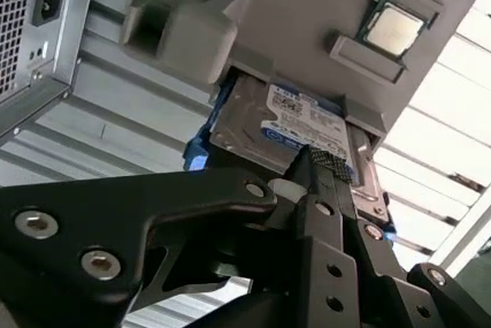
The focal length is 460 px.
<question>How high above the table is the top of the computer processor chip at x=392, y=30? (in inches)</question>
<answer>0.8</answer>
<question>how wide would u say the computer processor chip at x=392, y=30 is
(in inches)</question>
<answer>1.4</answer>
